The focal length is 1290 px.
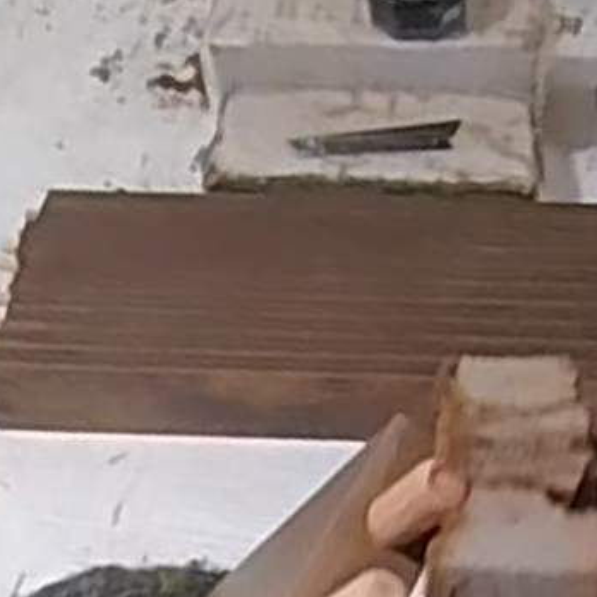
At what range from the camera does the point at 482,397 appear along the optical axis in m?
0.193

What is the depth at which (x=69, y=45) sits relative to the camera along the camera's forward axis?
106.1cm

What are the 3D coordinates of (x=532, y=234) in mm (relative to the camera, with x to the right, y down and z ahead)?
(139, -38, 768)

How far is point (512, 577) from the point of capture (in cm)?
16.2

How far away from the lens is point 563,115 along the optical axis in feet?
3.102

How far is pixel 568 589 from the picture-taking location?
16.1cm

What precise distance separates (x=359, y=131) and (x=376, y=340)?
0.177 m

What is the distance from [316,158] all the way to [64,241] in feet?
0.528

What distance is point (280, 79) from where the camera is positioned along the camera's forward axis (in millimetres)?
877

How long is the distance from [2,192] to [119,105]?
0.124m

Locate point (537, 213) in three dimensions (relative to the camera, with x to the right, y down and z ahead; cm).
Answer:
(14.5, -5.2, 78.4)

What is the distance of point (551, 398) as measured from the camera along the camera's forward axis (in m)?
0.192

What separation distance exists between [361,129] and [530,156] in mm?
111

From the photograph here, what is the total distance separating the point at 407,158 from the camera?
82.0 centimetres

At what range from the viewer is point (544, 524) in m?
0.167

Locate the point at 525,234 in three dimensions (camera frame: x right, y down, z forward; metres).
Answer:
(0.135, -0.038, 0.769)
